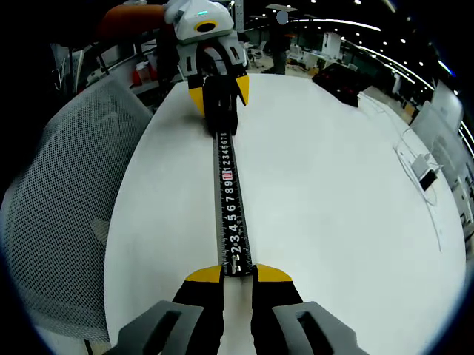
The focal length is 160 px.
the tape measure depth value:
14.7 centimeters
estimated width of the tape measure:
2.6 centimeters
